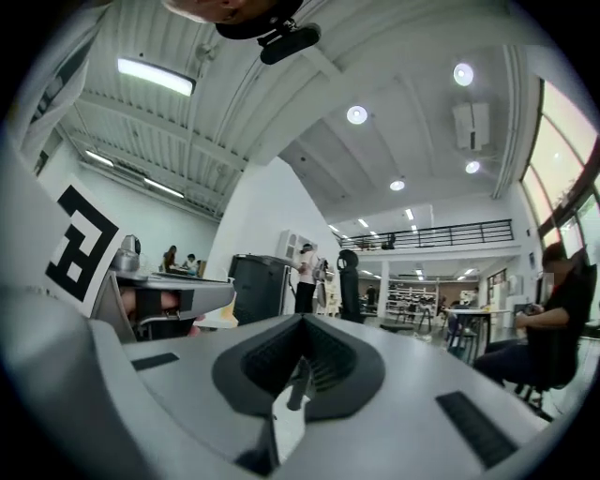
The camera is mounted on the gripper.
> For this image, determine the depth of the spot at (377,163).
a: 5.05 m
b: 2.17 m
c: 3.31 m
a
> For the log: distance between the spot at (252,218) and the spot at (302,121)?
a: 2.85 m
b: 1.88 m
b
> How far is the spot at (393,249) from me, looking through this camera?
a: 5.32 m
b: 8.77 m
a
